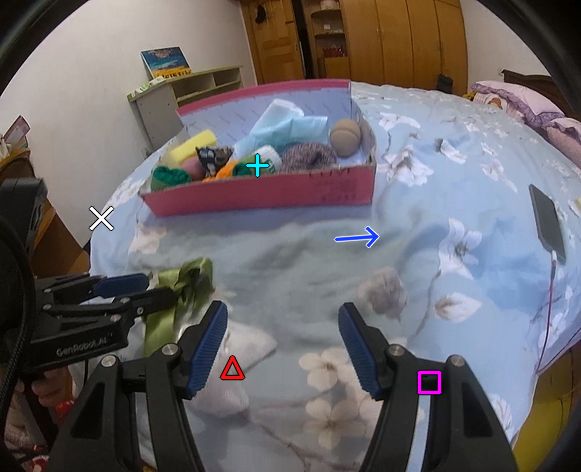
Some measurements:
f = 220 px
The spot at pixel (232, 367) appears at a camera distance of thirteen centimetres.
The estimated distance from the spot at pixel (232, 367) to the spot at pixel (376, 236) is fifteen centimetres.
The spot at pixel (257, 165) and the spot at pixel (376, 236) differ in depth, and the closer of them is the spot at pixel (376, 236).
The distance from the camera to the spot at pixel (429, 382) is six centimetres.
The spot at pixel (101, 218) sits thirty-one centimetres from the camera.
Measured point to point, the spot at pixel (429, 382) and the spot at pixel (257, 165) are twenty-two centimetres apart.
